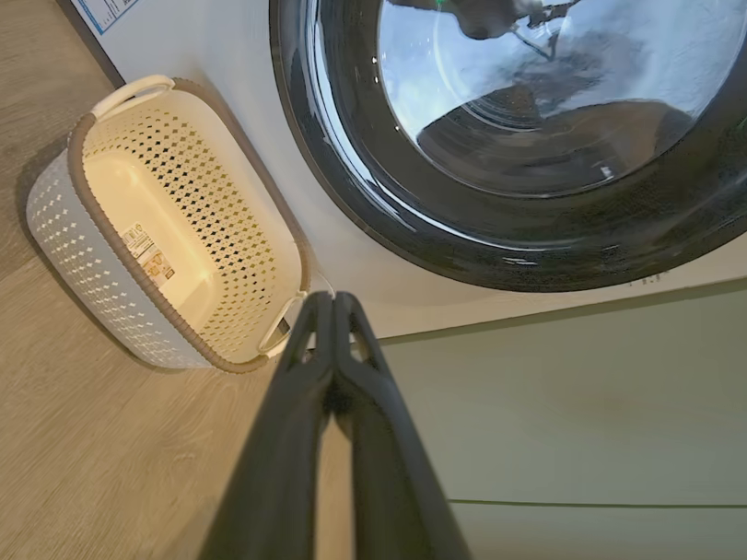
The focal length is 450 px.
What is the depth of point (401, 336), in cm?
63.6
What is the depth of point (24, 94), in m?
0.487
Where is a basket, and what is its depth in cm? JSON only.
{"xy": [161, 221], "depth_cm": 58.2}
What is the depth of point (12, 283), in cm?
42.7
